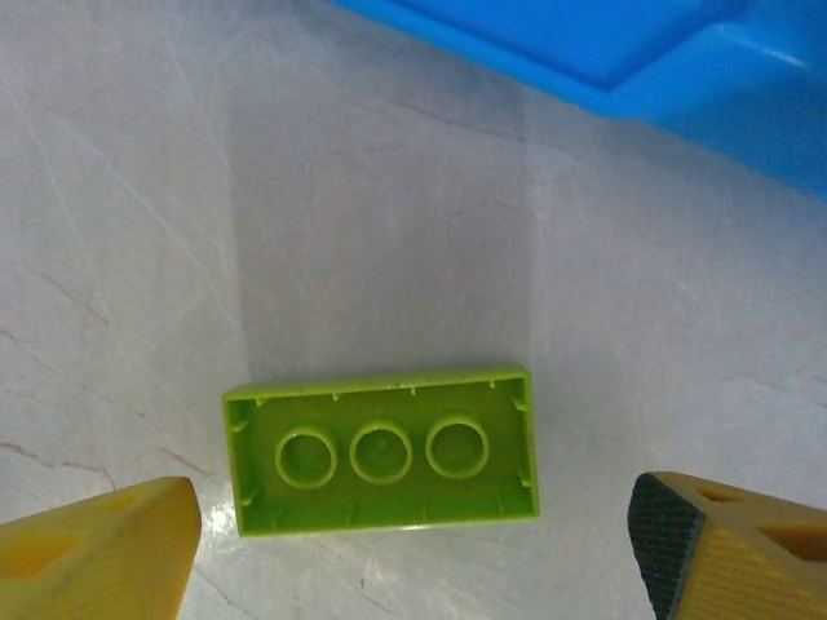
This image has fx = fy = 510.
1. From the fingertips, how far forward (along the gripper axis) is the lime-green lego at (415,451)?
Roughly 16 millimetres.
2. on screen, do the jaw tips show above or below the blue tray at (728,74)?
The jaw tips appear below the blue tray at (728,74) in the image.
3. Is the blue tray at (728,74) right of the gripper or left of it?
My answer: right.
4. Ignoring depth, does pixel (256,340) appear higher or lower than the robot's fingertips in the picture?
In the picture, pixel (256,340) appears higher than the robot's fingertips.
